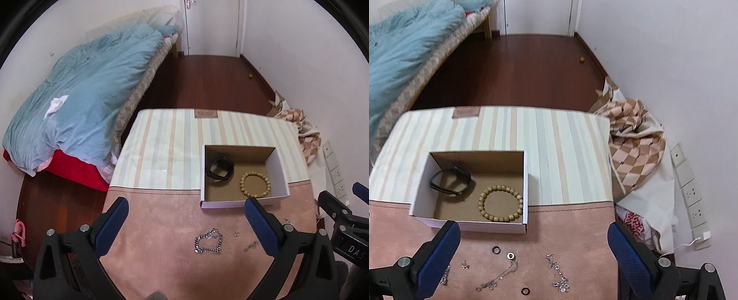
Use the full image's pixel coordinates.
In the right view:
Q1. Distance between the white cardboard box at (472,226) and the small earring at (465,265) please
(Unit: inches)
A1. 2.9 inches.

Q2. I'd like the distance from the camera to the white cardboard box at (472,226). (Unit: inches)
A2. 9.4 inches.

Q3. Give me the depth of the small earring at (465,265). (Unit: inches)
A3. 9.0 inches.

